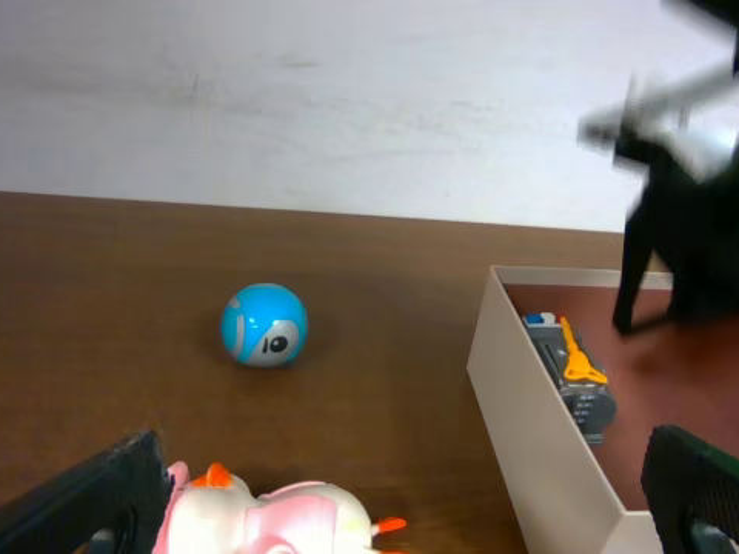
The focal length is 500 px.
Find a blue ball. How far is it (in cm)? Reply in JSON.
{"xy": [264, 317], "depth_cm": 33.3}
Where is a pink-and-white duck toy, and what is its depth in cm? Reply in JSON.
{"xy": [308, 517], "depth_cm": 21.2}
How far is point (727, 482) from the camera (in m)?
0.07
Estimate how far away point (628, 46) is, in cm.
55.9
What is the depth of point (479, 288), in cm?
50.3
